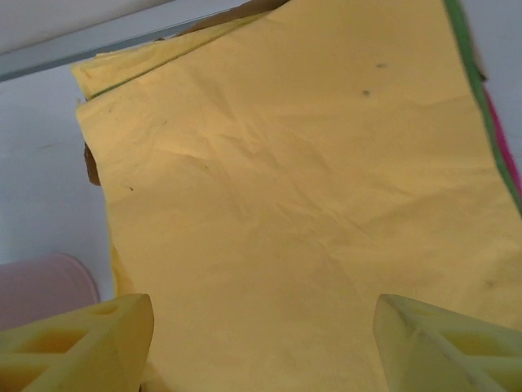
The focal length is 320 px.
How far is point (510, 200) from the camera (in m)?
0.130
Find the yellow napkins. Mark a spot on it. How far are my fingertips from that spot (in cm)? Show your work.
Where the fingertips would meet: at (264, 310), depth ~ 9.4 cm
Yellow napkins: at (285, 188), depth ~ 16.1 cm
Ahead = object depth - fingertip depth = 16.1 - 9.4 = 6.7 cm
Right of the fingertips ~ 1.2 cm
Down from the fingertips ~ -3.8 cm
Straight-line distance = sqrt(ahead**2 + right**2 + down**2) = sqrt(6.7**2 + 1.2**2 + (-3.8)**2) = 7.8 cm
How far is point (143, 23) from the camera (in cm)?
26.0
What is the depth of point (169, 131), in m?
0.181
